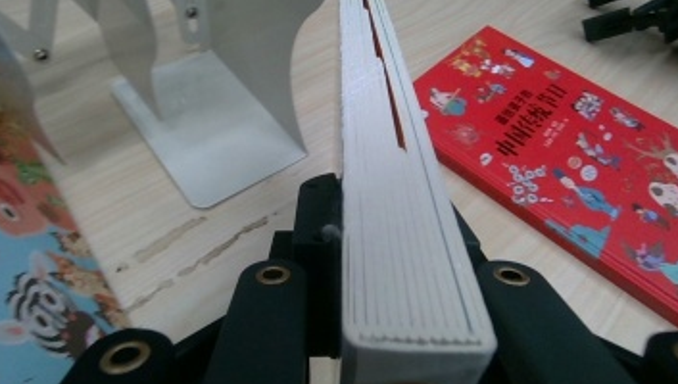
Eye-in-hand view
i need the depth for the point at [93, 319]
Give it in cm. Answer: The camera is separated from the point at [93, 319] by 18.5 centimetres.
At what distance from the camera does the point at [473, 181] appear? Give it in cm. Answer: The distance between the lens and the point at [473, 181] is 29.6 centimetres.
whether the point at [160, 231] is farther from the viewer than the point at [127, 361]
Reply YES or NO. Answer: YES.
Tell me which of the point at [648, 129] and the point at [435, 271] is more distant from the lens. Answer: Of the point at [648, 129] and the point at [435, 271], the one farther from the camera is the point at [648, 129].
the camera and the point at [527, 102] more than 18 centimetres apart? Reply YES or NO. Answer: YES.
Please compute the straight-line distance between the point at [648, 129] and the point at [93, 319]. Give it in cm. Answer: The real-world distance between the point at [648, 129] and the point at [93, 319] is approximately 41.0 centimetres.
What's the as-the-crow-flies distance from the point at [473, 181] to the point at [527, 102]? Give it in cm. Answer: A string stretched from the point at [473, 181] to the point at [527, 102] would measure 10.0 centimetres.
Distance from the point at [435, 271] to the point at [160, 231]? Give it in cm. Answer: The distance separating the point at [160, 231] and the point at [435, 271] is roughly 21.9 centimetres.
